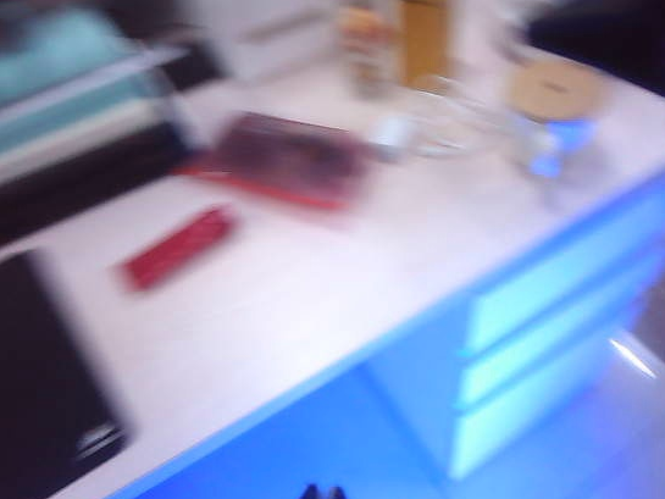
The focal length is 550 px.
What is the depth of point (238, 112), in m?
0.667
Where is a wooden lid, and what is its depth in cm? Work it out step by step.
Position in the image: (554, 89)
Endpoints: (509, 90), (602, 90)
Apparent size = 602 − 509 = 93 px
Physical size ≈ 9.4 cm
Distance from the camera = focal length × physical size / apparent size = 550 × 9.4 / 93 = 55.6 cm
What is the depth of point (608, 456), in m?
1.231
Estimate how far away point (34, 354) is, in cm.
51.1
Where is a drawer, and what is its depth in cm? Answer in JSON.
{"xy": [576, 256], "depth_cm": 66.3}
